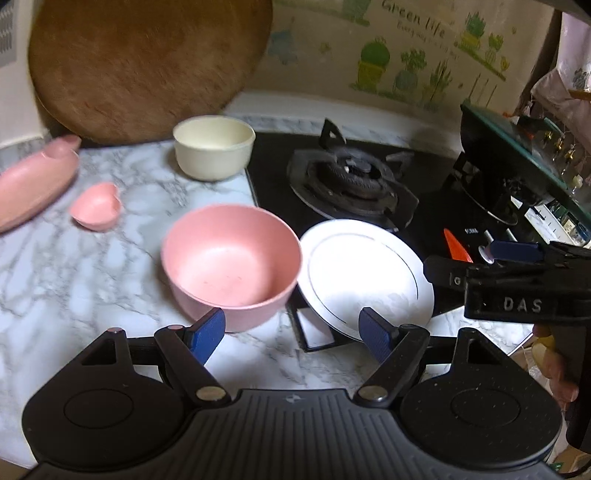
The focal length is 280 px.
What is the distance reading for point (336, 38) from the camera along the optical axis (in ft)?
1.478

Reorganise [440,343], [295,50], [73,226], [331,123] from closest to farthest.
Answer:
[440,343]
[73,226]
[331,123]
[295,50]

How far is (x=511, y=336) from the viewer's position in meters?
0.277

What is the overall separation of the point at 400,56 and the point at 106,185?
649 millimetres

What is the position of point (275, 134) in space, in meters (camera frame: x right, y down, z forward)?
(-0.031, -0.205, 0.483)

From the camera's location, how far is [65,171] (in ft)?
0.953

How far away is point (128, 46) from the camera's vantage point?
25.6cm

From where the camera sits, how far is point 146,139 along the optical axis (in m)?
0.387

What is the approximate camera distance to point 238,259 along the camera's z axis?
0.268 meters

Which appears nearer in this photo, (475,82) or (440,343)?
(440,343)

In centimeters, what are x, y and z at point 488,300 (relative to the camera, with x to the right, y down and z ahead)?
(10.5, 2.9, 11.9)

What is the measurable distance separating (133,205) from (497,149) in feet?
1.979

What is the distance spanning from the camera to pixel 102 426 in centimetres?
4.0

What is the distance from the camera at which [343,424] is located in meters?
0.049

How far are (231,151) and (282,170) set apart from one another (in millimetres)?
98

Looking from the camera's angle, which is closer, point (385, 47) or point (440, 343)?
point (440, 343)

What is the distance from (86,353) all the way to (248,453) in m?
0.067

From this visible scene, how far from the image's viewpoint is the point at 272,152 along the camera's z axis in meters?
0.434

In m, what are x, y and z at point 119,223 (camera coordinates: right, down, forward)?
(-0.198, -0.025, 0.273)

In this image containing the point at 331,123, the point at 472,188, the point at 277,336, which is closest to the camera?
the point at 277,336

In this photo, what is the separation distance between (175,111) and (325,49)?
1.094 feet

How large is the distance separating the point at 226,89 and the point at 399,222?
32.8cm
